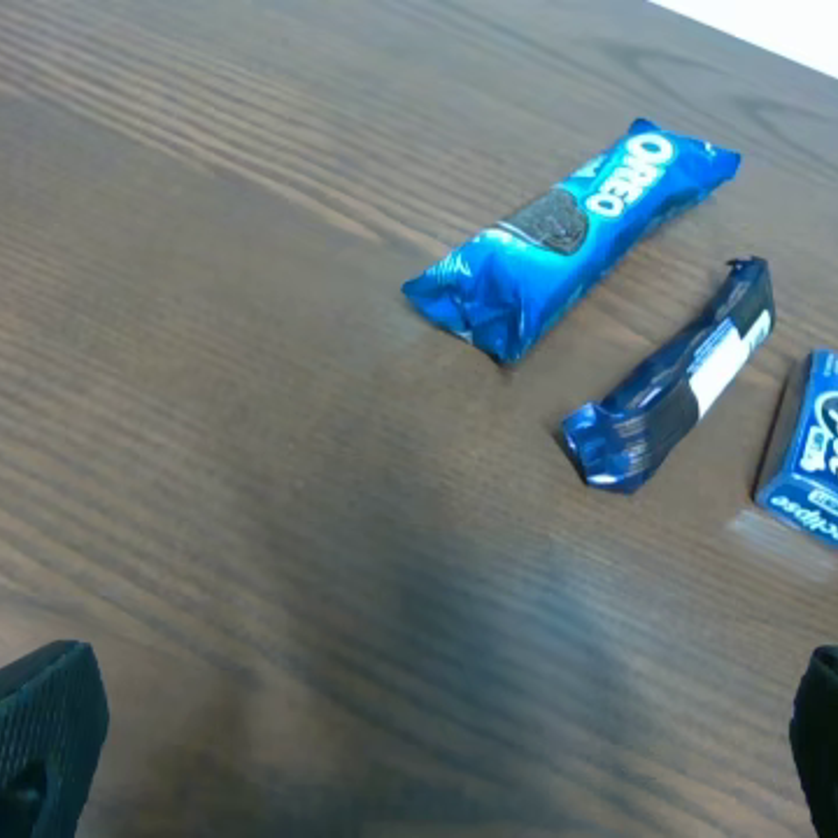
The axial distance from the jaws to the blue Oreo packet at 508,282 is 18.3 centimeters.
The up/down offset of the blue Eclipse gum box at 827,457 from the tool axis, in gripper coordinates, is 5.8 centimeters down.
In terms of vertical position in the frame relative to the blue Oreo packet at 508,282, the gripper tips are further down.
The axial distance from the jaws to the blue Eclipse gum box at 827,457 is 16.4 centimeters.
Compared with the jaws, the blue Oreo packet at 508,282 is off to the right.
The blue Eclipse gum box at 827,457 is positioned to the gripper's right.
